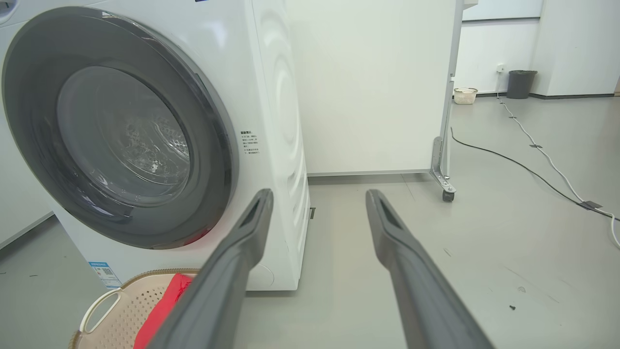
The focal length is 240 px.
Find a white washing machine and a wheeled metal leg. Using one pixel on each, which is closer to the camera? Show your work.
White washing machine: pixel (149, 92), depth ≈ 42.2 cm
Wheeled metal leg: pixel (438, 143), depth ≈ 104.1 cm
Compare the depths: 42.2 < 104.1
Closer: white washing machine
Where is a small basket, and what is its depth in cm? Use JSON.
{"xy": [463, 95], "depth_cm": 248.5}
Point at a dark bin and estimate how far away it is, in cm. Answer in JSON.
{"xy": [519, 76], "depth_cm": 245.8}
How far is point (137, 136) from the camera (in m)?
0.503
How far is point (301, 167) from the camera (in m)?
0.820
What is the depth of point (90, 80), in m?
0.424
